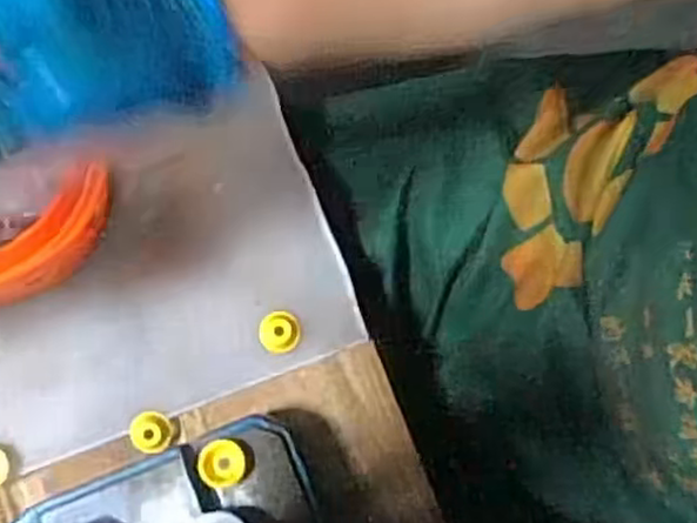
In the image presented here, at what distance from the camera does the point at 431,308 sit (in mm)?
569

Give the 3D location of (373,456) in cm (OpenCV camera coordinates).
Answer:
(1.5, 11.6, 49.0)

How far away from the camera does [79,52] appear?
0.283 metres

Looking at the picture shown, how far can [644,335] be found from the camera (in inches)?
17.14

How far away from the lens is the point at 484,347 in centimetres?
54.8

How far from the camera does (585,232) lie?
1.617ft

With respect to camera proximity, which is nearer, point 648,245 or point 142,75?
point 142,75

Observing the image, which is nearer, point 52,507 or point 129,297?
point 52,507

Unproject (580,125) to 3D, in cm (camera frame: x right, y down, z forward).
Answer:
(15.2, -8.9, 54.1)

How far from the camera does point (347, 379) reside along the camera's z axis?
50.5 centimetres

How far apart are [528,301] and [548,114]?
122mm

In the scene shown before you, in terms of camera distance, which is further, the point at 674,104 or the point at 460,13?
the point at 674,104

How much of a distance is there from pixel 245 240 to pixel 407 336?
13.4 cm

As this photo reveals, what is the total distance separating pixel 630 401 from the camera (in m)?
0.448

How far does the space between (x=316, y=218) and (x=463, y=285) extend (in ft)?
0.369

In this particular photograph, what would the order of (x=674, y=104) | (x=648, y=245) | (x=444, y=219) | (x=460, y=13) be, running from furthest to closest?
1. (x=444, y=219)
2. (x=674, y=104)
3. (x=648, y=245)
4. (x=460, y=13)

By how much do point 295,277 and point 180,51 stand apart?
0.800 ft

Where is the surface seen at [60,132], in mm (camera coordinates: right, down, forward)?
(-101, -45, 286)

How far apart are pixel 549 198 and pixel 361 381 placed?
0.162m

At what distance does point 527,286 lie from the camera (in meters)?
0.523

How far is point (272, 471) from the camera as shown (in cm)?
44.9

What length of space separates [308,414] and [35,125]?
0.274 meters

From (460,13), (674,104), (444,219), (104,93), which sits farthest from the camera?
(444,219)
